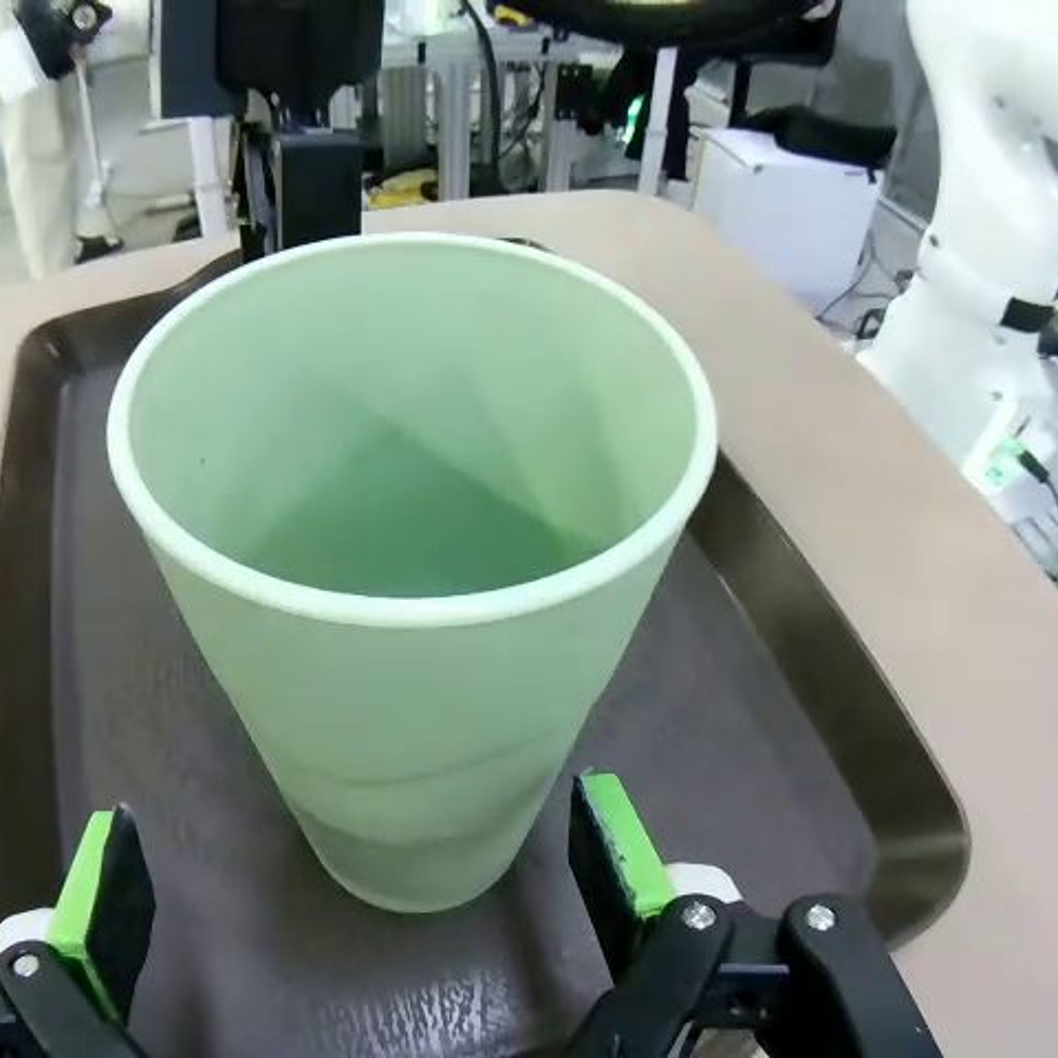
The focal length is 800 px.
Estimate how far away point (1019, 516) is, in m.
0.51
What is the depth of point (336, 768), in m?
0.12
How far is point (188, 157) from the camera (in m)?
2.77
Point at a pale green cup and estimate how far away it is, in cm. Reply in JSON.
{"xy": [411, 461], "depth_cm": 15.9}
